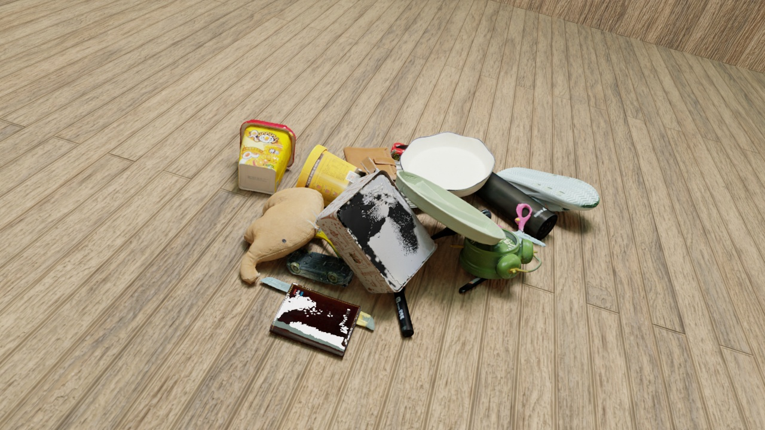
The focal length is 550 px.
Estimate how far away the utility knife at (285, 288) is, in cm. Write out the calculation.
Opposite edges: (265, 277), (375, 325)
True span across the view ~ 19.8 cm
Span in the image = sqrt((375 - 265)**2 + (325 - 277)**2) = 120 px
Depth = focal length * true span / span in the image = 550 * 19.8 / 120 = 90.8 cm
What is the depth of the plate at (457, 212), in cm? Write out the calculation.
Opposite edges: (397, 176), (499, 242)
True span across the view ~ 22.3 cm
Span in the image = sqrt((499 - 397)**2 + (242 - 176)**2) = 121 px
Depth = focal length * true span / span in the image = 550 * 22.3 / 121 = 101.4 cm
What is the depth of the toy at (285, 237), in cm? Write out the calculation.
Opposite edges: (240, 262), (323, 199)
True span across the view ~ 18.4 cm
Span in the image = sqrt((323 - 240)**2 + (262 - 199)**2) = 104 px
Depth = focal length * true span / span in the image = 550 * 18.4 / 104 = 97.3 cm
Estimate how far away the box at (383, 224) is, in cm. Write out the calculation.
Opposite edges: (345, 189), (412, 278)
True span across the view ~ 19.9 cm
Span in the image = sqrt((412 - 345)**2 + (278 - 189)**2) = 111 px
Depth = focal length * true span / span in the image = 550 * 19.9 / 111 = 98.6 cm
